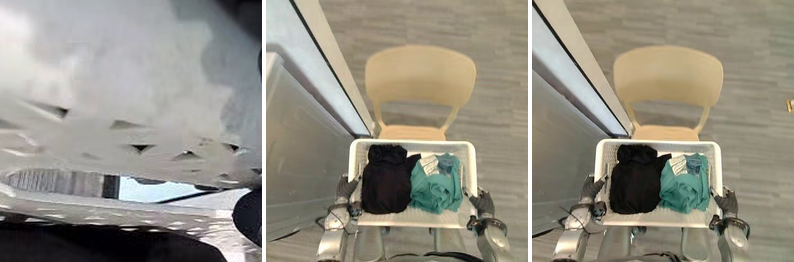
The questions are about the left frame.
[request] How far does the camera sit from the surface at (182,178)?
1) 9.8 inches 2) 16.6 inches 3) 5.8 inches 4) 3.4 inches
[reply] 4
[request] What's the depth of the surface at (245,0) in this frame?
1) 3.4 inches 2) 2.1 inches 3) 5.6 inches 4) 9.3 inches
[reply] 2
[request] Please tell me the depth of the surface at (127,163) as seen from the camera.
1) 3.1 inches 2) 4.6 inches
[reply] 1
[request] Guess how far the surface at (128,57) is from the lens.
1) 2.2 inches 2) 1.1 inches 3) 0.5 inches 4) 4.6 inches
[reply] 1
